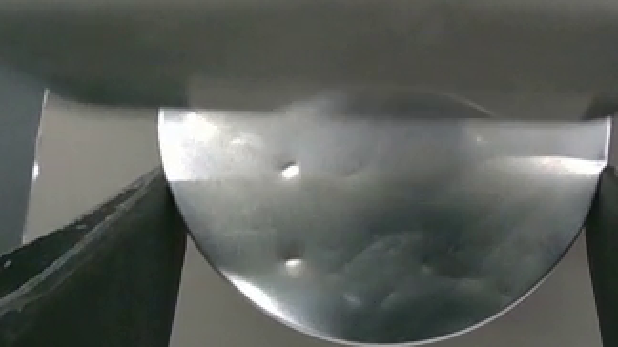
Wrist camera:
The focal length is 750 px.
Query: Is the silver disc @ x=376, y=231 positioned less than 3 cm from the arm's fingertips? (yes/no)
Result: Yes
